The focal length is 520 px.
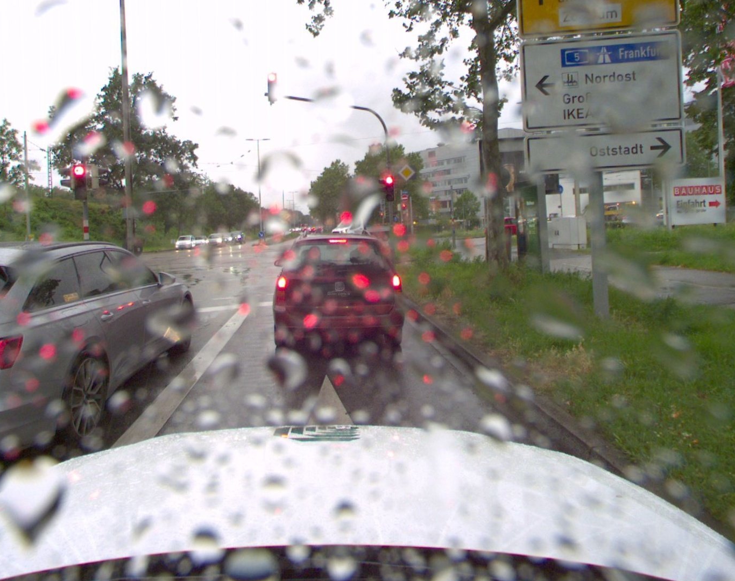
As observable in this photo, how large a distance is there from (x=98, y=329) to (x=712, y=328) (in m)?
7.57

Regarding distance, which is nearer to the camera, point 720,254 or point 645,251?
point 720,254

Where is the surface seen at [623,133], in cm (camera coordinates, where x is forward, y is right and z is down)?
(689, 323, -201)

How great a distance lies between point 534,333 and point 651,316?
134cm

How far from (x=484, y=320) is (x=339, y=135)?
10559 mm

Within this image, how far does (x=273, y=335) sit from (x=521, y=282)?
5.93 m

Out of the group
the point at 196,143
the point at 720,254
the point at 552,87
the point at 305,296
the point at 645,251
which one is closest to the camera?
the point at 305,296

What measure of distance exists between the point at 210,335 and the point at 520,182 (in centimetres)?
474

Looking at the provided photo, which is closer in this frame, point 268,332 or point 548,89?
point 268,332

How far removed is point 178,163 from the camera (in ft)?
205

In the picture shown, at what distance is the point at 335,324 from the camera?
20.4 feet

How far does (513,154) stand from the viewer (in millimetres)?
7015

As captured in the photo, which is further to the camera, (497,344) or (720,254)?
(720,254)

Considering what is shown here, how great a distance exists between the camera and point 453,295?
9.33 metres

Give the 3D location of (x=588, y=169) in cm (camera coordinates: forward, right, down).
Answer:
(695, 281, -156)

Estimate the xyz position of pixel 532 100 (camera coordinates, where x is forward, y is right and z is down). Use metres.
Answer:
(6.84, 2.11, -2.45)

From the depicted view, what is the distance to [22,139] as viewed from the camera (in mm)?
36902

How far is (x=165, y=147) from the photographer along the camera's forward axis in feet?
208

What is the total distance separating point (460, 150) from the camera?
7116mm

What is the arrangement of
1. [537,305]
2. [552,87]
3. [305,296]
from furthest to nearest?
1. [537,305]
2. [552,87]
3. [305,296]

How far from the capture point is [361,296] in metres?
6.26

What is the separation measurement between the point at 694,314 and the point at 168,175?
6628 centimetres

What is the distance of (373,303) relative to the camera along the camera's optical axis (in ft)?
20.6
